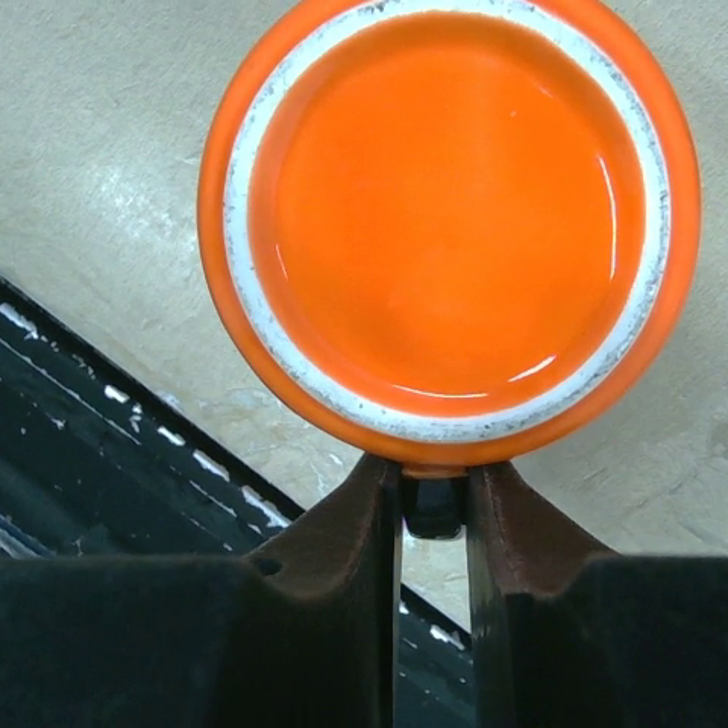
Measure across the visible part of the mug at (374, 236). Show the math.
Actual span ≈ 8.0 cm
Edge pixels: (199, 236), (698, 236)
Span in the image = 698 - 199 = 499 px
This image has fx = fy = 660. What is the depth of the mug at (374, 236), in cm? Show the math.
Depth = focal length · actual span / span in the image = 660 · 8.0 / 499 = 10.6 cm
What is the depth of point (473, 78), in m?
0.103
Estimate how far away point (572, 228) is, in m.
0.107
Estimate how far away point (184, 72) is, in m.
0.178
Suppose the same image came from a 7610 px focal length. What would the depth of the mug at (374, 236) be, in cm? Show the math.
Depth = focal length · actual span / span in the image = 7610 · 8.0 / 499 = 122.0 cm
